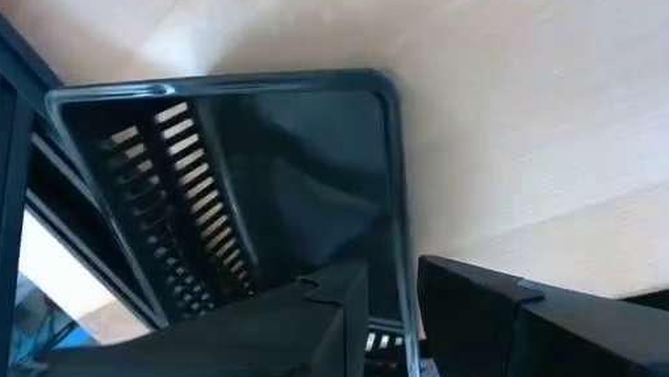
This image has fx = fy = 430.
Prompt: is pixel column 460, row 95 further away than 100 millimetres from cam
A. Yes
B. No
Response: A

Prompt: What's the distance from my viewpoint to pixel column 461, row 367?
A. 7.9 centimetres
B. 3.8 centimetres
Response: A

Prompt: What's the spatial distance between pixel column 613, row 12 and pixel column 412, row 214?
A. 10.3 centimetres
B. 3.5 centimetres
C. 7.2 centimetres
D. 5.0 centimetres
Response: A

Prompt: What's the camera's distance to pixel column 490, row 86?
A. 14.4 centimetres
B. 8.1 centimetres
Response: A

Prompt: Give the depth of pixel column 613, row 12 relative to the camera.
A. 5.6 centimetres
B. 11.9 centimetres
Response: B

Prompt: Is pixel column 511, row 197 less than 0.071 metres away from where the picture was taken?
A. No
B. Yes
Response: A

